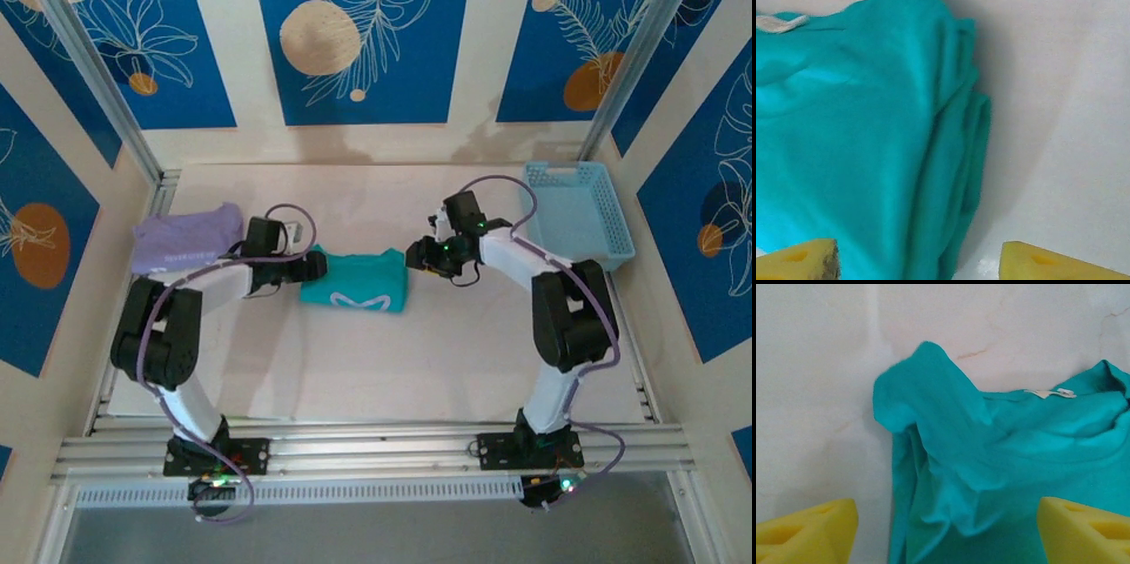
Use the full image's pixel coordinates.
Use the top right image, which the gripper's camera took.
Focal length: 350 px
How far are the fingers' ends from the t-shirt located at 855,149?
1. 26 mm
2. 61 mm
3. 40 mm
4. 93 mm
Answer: 2
